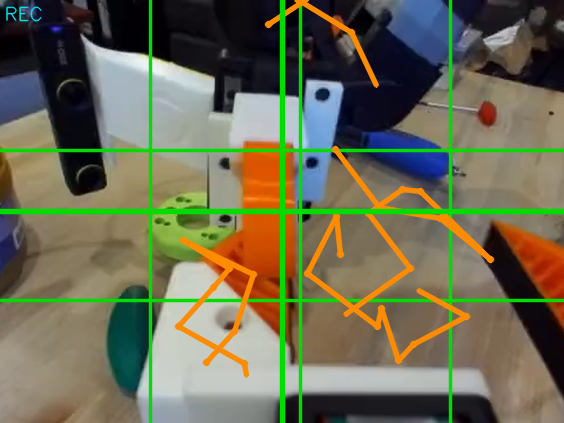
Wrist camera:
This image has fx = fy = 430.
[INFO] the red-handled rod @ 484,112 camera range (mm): 684
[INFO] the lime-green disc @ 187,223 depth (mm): 438
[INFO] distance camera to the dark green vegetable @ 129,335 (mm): 297
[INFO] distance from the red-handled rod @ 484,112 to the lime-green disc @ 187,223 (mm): 517
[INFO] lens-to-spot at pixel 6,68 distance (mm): 1397
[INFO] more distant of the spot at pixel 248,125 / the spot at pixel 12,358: spot at pixel 12,358
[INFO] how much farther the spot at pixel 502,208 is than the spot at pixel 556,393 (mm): 187
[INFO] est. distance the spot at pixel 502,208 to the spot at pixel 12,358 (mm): 505
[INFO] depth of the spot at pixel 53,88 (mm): 257
